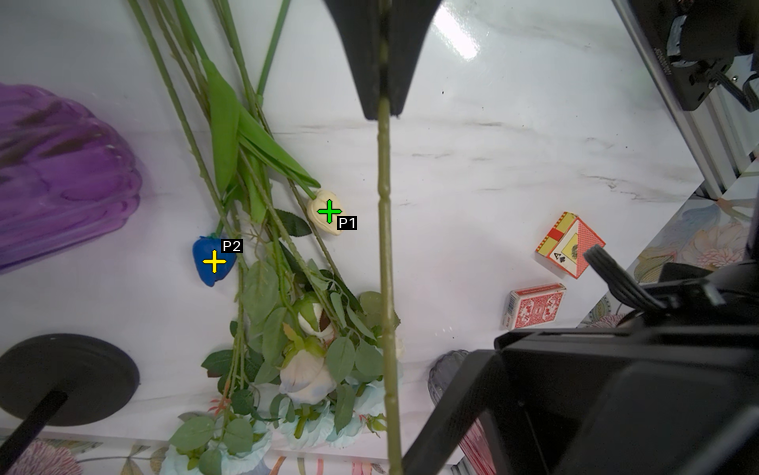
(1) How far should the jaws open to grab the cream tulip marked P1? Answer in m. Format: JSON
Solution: {"result_m": 0.041}
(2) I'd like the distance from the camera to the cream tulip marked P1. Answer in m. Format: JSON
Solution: {"result_m": 0.258}
